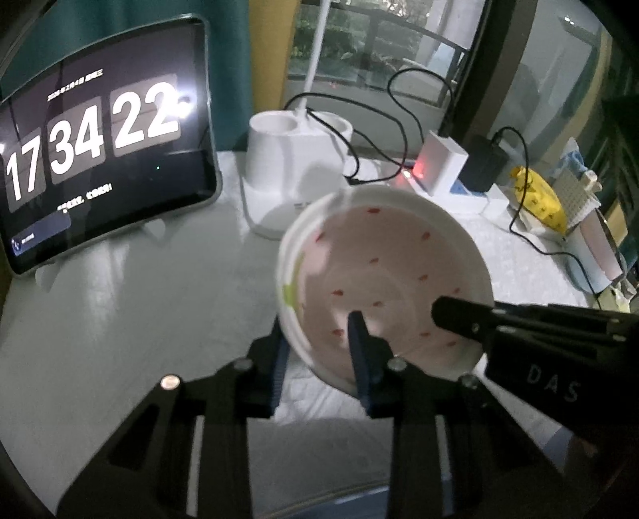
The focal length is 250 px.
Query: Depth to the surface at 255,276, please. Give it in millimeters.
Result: approximately 168 mm
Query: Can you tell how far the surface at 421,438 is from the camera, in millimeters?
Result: approximately 45 mm
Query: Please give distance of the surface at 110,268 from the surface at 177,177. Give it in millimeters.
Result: approximately 93 mm
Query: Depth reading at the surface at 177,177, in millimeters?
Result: approximately 165 mm
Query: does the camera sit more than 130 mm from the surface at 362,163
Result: yes
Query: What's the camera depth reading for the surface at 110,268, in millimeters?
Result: approximately 144 mm
